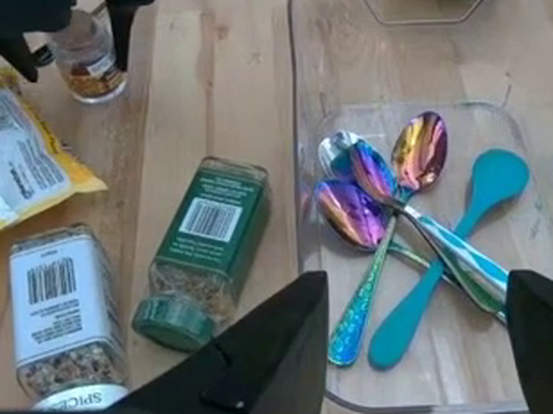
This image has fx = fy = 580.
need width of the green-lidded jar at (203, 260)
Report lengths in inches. Probably around 1.9 in.
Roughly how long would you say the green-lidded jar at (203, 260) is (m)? Approximately 0.108 m.
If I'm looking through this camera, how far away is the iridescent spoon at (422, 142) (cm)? I'd say 37.9 cm.
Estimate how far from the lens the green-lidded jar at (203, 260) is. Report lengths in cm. 30.5 cm, roughly.
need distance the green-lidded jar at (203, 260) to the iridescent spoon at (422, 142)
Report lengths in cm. That's roughly 15.9 cm.
